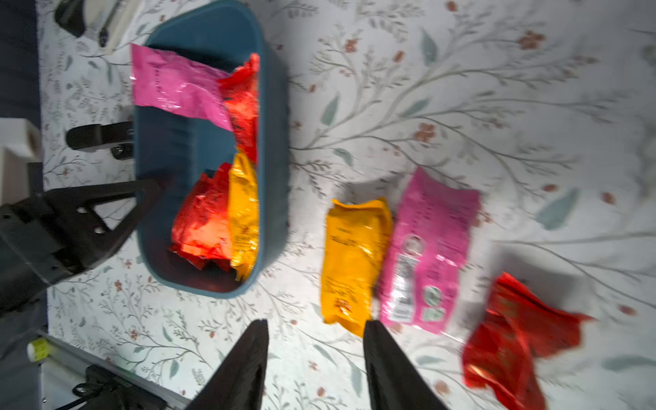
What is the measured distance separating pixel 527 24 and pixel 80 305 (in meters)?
0.722

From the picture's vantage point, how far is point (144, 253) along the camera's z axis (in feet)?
0.830

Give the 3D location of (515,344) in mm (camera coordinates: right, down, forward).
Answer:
(126, 85, 146)

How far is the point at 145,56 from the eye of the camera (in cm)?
23.1

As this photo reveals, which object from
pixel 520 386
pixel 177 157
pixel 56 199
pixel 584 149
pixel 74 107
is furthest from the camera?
pixel 74 107

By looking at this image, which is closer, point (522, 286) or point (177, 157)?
point (522, 286)

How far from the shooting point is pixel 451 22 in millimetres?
191

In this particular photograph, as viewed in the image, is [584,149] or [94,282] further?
[94,282]

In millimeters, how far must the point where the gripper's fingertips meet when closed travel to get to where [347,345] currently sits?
164

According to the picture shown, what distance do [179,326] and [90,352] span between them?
25.7cm

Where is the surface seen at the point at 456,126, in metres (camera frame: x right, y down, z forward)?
(0.115, -0.059, 0.192)

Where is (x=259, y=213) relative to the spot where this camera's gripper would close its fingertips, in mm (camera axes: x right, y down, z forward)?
(-49, -42, 95)

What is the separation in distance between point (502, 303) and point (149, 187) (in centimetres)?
33.5

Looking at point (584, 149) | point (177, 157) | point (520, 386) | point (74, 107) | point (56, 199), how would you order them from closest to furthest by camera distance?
1. point (520, 386)
2. point (584, 149)
3. point (56, 199)
4. point (177, 157)
5. point (74, 107)

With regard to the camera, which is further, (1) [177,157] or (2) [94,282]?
(2) [94,282]

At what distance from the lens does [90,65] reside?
0.386 metres

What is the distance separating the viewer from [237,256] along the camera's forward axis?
210mm

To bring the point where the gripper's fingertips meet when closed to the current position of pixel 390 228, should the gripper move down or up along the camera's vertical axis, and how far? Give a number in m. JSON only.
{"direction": "up", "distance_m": 0.031}

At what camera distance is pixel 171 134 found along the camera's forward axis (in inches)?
11.11

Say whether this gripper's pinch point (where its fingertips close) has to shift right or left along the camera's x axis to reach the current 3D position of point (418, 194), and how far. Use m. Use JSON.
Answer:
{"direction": "right", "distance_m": 0.077}

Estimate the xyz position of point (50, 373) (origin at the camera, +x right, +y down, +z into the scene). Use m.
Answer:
(-0.556, 0.333, 0.476)

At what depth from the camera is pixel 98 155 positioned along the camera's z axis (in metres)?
0.386

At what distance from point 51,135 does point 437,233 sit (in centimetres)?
67.8

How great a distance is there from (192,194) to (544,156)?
1.081ft

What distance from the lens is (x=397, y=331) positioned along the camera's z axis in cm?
21.4

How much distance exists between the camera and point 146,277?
1.150 ft

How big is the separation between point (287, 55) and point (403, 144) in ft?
0.507
